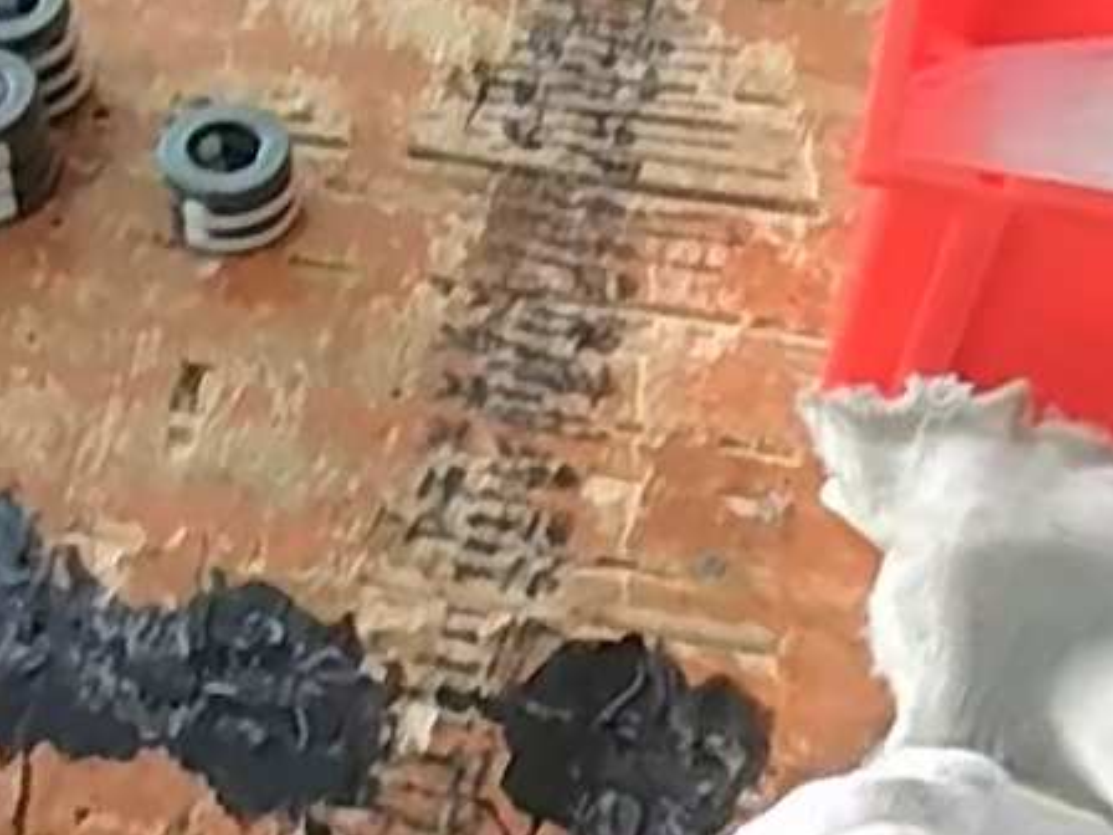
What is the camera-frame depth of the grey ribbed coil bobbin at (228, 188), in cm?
54.1
